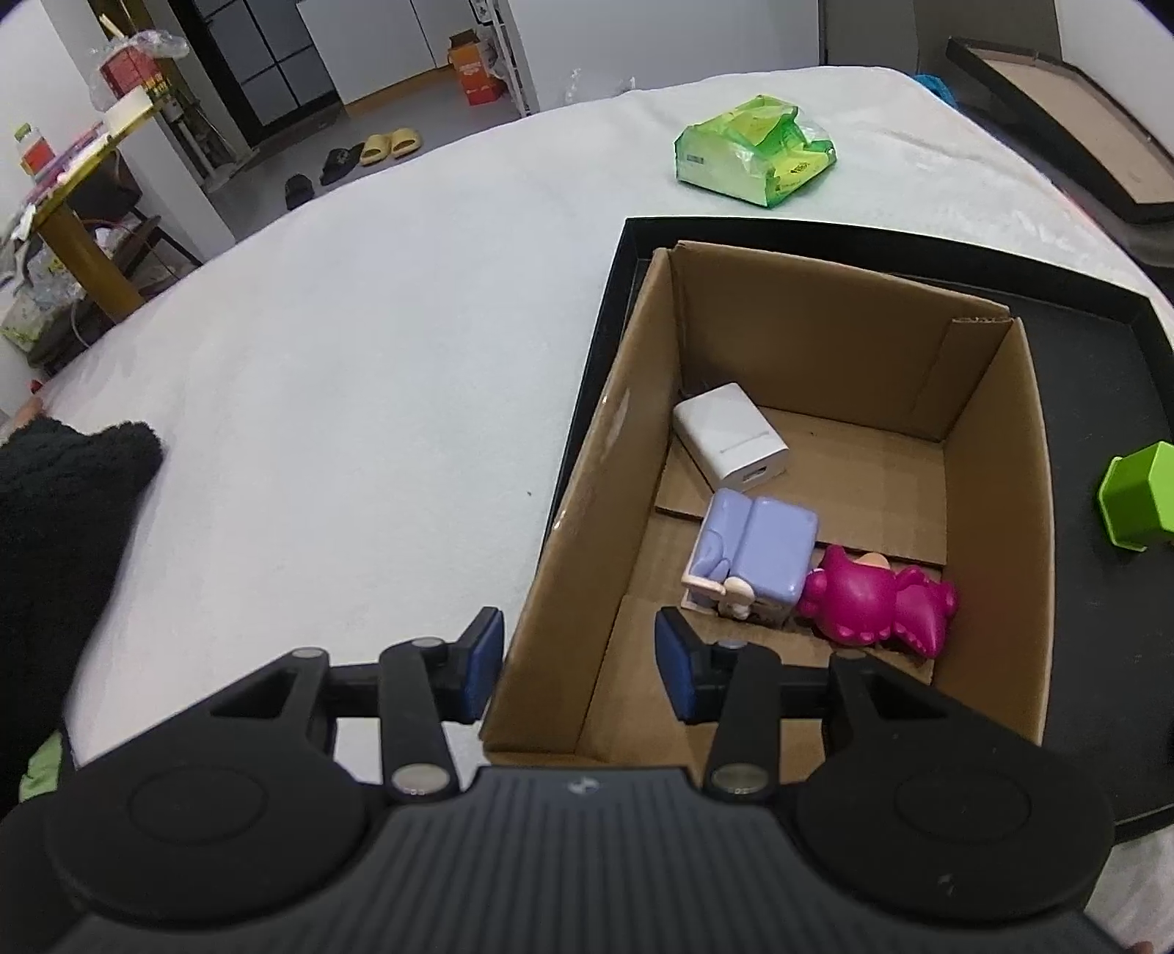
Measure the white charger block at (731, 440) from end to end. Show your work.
Real size: about 5.1 cm
Edge pixels: (700, 394), (760, 483)
Size in the image = sqrt((760 - 700)^2 + (483 - 394)^2) = 107 px
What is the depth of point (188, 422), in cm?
40.8
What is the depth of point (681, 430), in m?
0.255
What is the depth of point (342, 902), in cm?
3.7
